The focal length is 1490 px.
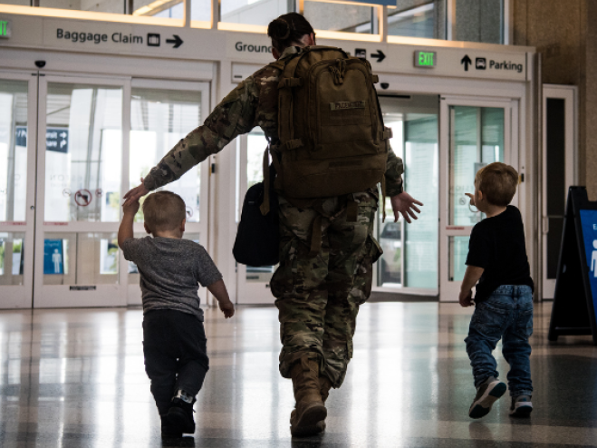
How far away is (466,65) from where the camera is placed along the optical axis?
18.5m

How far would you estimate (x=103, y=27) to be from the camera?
15929 millimetres

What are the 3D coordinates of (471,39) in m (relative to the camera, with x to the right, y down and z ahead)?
(2.25, -2.39, 19.34)

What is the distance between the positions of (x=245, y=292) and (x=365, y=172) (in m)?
12.1

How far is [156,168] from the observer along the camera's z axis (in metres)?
5.33

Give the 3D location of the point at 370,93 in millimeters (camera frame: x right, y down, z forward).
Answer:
(251, -451, 5167)

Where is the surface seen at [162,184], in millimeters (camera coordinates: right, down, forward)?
(-488, -141, 5349)

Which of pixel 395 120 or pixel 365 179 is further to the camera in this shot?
pixel 395 120

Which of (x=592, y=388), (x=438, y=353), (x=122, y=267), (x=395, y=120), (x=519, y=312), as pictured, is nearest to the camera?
(x=519, y=312)

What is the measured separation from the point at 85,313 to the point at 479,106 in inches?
261

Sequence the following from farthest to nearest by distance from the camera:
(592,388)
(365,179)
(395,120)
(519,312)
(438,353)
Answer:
(395,120), (438,353), (592,388), (519,312), (365,179)

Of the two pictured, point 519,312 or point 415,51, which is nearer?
point 519,312

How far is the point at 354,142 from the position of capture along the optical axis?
503 centimetres

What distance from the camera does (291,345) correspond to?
16.7 ft

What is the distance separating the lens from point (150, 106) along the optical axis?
16928 millimetres

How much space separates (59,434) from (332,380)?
3.20 feet

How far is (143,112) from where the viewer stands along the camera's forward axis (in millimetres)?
16865

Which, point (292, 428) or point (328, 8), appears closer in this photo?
point (292, 428)

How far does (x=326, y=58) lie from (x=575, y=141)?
14630mm

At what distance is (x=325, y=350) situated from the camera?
543 cm

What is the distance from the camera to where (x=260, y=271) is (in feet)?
57.1

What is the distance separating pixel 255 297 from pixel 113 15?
11.7 ft

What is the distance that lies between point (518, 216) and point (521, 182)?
12.9 m
